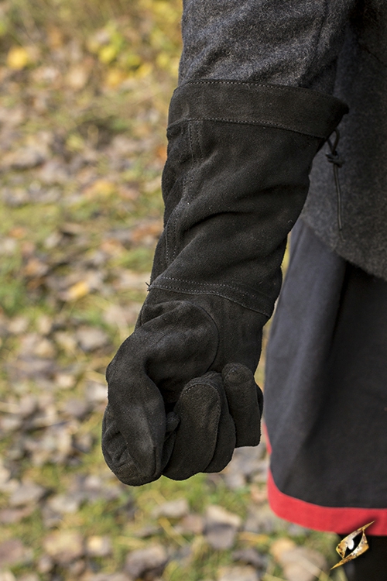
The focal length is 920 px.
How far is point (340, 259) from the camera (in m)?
0.857
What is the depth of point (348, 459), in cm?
89.2
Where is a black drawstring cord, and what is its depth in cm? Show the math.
Pixel: (337, 165)
Edges: (334, 129), (343, 241)
Size in pixels = √((343 - 334)² + (241 - 129)²) = 112 px
True size ≈ 9.8 cm
Depth = focal length · true size / size in pixels = 920 · 9.8 / 112 = 80.5 cm
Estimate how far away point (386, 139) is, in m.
0.786
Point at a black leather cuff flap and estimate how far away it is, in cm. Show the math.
Pixel: (258, 105)
Edges: (172, 97), (347, 111)
Size in pixels = √((347 - 172)² + (111 - 97)²) = 176 px
True size ≈ 13.6 cm
Depth = focal length · true size / size in pixels = 920 · 13.6 / 176 = 71.1 cm
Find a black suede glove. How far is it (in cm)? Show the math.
Pixel: (214, 276)
Edges: (158, 477), (266, 87)
Size in pixels = √((266 - 158)² + (477 - 87)²) = 405 px
True size ≈ 31.6 cm
Depth = focal length · true size / size in pixels = 920 · 31.6 / 405 = 71.8 cm
